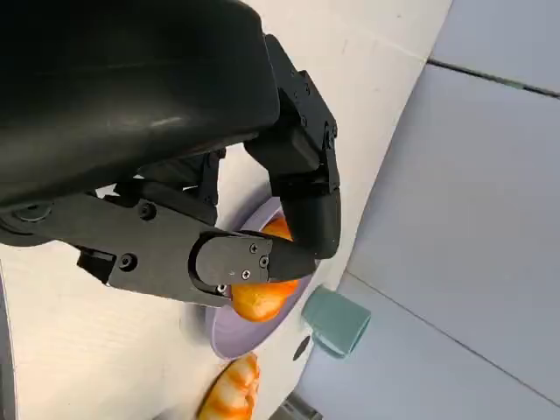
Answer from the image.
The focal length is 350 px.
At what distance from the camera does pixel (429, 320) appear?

57.1 cm

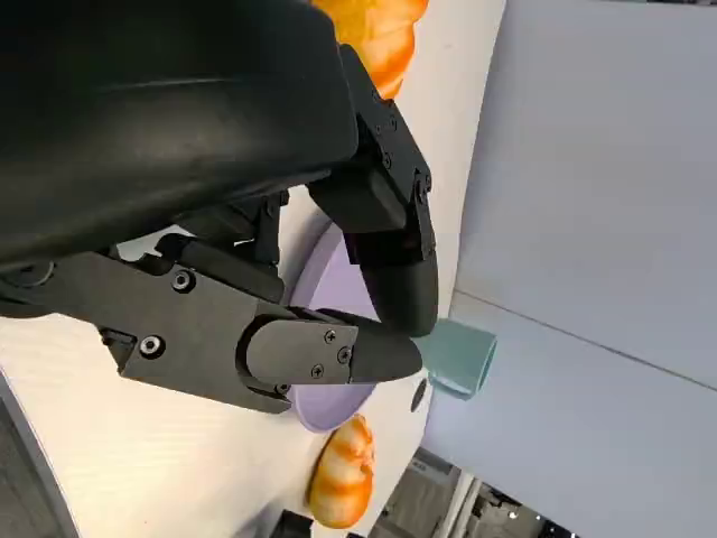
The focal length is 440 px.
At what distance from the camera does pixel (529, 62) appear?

49.7 cm

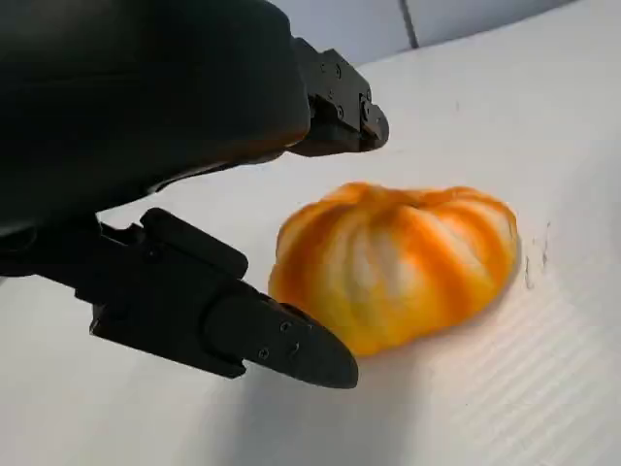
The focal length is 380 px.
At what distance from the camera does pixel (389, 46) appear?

43.0 cm

